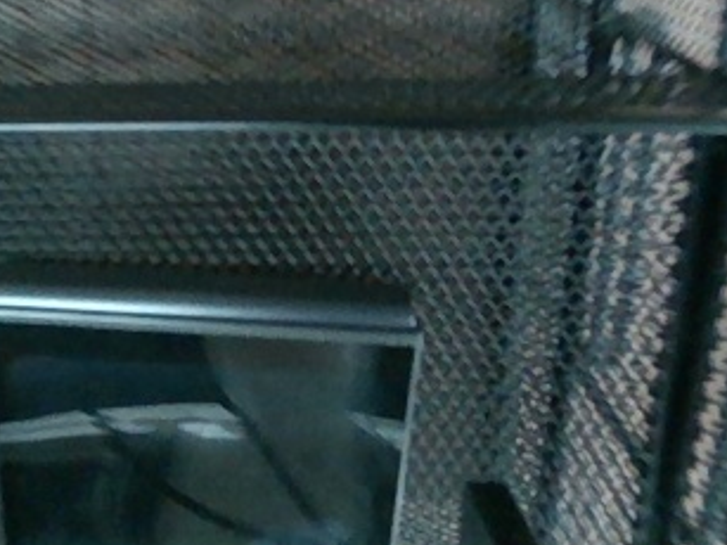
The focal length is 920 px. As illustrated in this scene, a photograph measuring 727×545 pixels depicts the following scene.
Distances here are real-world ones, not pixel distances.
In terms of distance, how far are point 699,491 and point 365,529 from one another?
0.06 m

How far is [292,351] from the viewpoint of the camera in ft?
0.51

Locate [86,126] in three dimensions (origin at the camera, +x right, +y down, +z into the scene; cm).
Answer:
(-3.7, -2.0, 12.0)

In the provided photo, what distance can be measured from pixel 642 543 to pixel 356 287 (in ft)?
0.28

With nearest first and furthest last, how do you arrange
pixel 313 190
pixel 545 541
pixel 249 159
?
pixel 249 159, pixel 313 190, pixel 545 541

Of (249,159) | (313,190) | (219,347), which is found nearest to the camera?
(219,347)

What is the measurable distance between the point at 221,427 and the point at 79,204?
49 millimetres

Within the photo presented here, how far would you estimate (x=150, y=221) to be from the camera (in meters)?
0.17

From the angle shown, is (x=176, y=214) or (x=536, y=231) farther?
(x=536, y=231)

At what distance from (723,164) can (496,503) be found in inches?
2.48

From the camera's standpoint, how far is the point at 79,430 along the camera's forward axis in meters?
0.16

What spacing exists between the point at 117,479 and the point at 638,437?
107 millimetres

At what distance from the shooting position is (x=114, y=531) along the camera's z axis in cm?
16.7

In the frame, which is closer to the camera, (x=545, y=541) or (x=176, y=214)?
(x=176, y=214)

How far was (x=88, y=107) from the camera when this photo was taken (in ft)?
0.41

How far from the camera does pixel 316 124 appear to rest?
12.3cm

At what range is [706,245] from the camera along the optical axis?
0.518 feet

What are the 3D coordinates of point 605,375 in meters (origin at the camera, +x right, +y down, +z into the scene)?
(0.055, 0.023, 0.221)

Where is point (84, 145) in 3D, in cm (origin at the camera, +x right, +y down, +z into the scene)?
(-5.1, -2.3, 16.3)

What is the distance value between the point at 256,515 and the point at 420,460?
16.5 cm

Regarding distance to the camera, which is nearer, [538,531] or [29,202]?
[29,202]

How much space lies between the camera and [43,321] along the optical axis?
0.15m

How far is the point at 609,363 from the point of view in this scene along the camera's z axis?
0.22m
